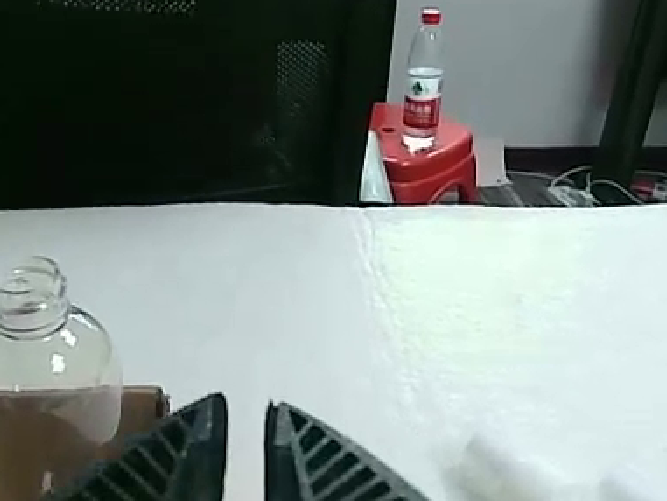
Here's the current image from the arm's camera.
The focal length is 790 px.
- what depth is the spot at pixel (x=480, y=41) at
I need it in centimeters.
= 192.6
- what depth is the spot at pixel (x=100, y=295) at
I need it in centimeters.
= 45.8
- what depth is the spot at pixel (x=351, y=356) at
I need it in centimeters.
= 42.2
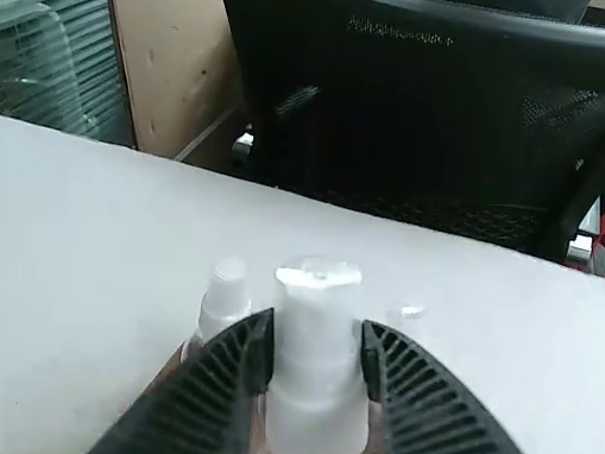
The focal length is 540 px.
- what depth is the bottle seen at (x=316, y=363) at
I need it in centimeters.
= 13.0
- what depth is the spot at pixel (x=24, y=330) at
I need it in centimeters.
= 39.0
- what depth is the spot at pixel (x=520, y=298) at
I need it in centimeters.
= 45.3
